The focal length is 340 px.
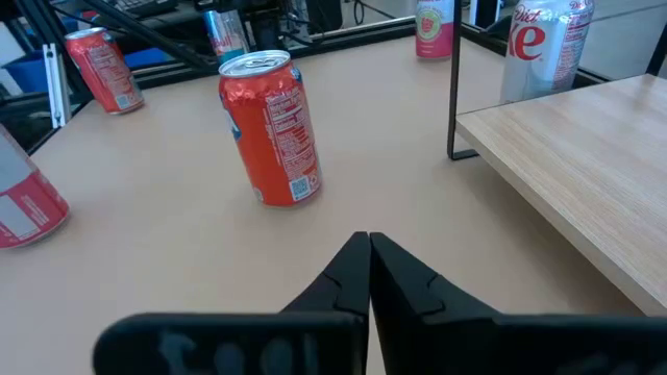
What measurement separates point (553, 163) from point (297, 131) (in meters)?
0.19

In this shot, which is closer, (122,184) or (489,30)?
(122,184)

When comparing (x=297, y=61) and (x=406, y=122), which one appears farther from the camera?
(x=297, y=61)

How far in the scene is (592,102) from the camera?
0.945 feet

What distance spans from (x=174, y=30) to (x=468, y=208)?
613mm

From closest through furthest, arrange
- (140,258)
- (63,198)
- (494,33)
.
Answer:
(140,258) → (63,198) → (494,33)

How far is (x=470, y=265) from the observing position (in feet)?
0.75

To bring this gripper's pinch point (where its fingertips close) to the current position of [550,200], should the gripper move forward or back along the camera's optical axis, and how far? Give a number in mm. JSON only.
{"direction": "forward", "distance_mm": 95}

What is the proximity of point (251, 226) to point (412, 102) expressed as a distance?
27.0 centimetres

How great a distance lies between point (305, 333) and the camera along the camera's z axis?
34 millimetres

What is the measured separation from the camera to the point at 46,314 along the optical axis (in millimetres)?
240

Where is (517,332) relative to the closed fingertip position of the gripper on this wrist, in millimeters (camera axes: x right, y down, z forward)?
(8, -4, -75)

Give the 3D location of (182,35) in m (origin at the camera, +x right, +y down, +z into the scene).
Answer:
(-0.293, -0.285, 0.626)

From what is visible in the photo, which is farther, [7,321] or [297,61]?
[297,61]

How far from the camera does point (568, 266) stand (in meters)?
0.22

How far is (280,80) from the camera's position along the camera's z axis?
0.810 ft

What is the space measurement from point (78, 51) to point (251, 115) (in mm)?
444

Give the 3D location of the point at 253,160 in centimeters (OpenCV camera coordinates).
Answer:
(-7.0, -2.2, 27.6)

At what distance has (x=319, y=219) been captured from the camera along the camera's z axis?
286mm

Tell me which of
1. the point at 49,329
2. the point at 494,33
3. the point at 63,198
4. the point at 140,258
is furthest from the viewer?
the point at 494,33

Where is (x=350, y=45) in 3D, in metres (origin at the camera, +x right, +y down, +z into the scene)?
(0.023, -0.292, 0.686)

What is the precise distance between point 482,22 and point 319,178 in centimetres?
53.6

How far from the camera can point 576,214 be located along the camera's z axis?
194 millimetres

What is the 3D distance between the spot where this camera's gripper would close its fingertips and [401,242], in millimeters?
152

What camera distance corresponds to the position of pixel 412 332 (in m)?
0.06

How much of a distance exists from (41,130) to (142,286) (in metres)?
0.49

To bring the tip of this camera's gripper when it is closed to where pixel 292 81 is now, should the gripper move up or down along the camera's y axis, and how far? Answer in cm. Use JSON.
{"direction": "up", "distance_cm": 9.9}
